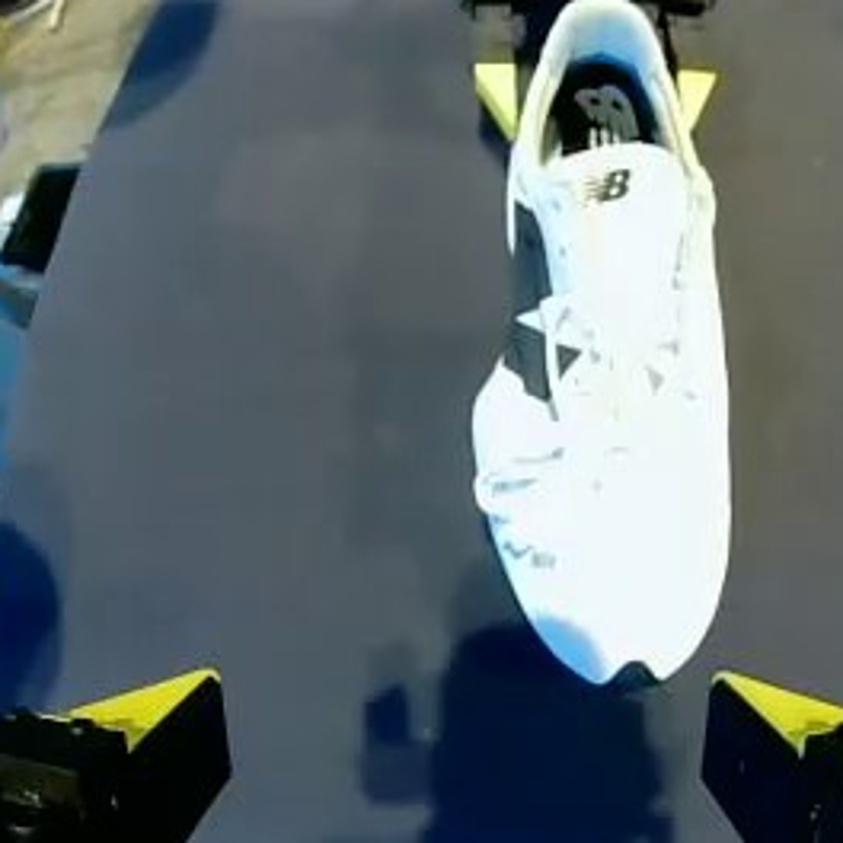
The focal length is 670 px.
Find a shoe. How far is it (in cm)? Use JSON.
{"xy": [605, 397], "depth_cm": 23.8}
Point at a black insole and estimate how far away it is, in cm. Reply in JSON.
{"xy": [598, 103], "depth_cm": 31.3}
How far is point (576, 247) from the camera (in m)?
0.247
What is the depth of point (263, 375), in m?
0.343
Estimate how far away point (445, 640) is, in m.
0.302
